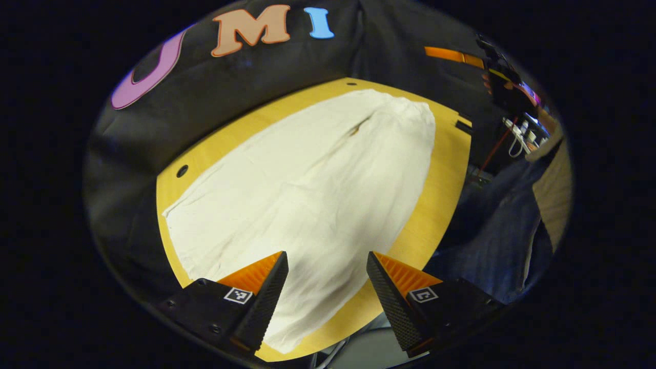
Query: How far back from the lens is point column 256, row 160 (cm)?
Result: 31.6 centimetres.
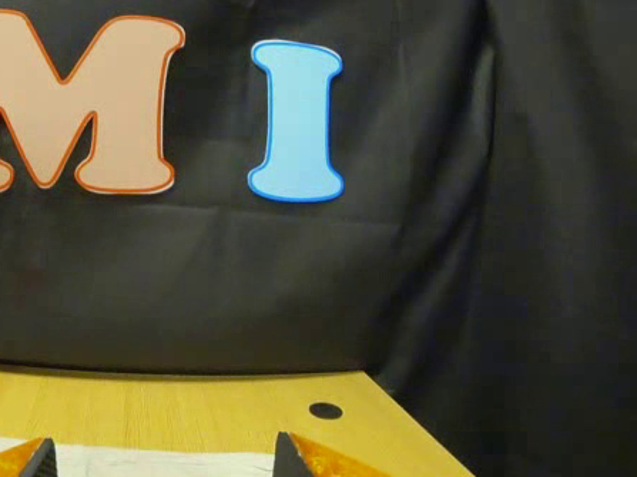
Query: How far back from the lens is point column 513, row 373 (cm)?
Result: 75.7 centimetres.
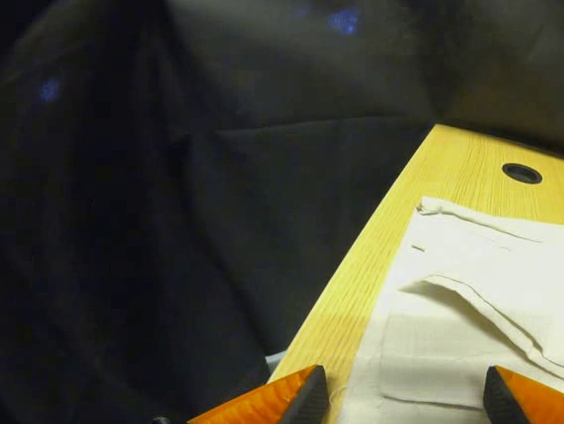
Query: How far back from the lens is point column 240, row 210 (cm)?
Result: 57.7 centimetres.
